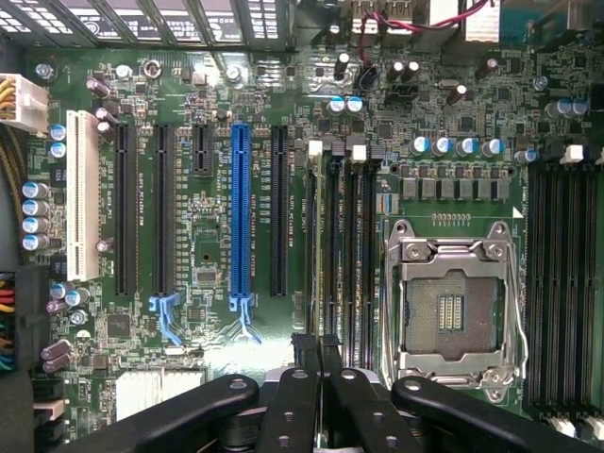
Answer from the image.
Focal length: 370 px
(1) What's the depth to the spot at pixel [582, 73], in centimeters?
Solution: 20.9 centimeters
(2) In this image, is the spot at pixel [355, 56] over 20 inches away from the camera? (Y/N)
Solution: N
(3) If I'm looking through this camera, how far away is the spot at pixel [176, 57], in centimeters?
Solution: 20.0 centimeters
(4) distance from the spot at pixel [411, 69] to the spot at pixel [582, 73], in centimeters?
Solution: 10.4 centimeters
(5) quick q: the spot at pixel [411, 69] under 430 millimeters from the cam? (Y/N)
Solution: Y
